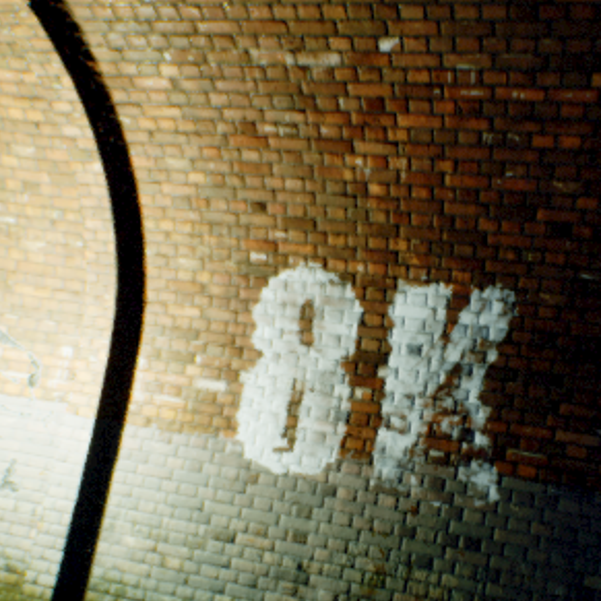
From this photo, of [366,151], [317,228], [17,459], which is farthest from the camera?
[17,459]

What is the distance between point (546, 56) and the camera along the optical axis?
3818 millimetres

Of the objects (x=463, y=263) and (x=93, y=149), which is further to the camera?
(x=93, y=149)

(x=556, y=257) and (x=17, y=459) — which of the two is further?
(x=17, y=459)

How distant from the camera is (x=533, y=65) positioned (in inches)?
153

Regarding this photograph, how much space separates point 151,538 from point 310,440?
57.4 inches

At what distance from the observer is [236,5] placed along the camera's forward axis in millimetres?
4357

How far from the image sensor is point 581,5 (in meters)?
3.55

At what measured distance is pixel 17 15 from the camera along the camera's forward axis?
15.6 feet

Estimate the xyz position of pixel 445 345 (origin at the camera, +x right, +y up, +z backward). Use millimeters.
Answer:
(1060, -340, -4663)

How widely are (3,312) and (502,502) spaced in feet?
14.5

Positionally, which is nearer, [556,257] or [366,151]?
[556,257]

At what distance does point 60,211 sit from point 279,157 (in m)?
2.01

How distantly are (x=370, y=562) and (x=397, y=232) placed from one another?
7.72ft

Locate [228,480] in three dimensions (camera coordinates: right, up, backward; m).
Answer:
(-0.52, -1.39, -5.03)

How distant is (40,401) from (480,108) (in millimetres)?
4151

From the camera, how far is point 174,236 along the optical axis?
5.51m

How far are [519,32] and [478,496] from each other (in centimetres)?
290

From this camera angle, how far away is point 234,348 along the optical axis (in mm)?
5305

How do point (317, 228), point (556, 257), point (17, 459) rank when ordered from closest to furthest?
1. point (556, 257)
2. point (317, 228)
3. point (17, 459)

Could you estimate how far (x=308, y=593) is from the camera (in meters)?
4.54

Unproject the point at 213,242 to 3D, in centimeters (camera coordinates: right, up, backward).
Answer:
(-62, 40, -538)

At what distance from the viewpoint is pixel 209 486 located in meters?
5.07
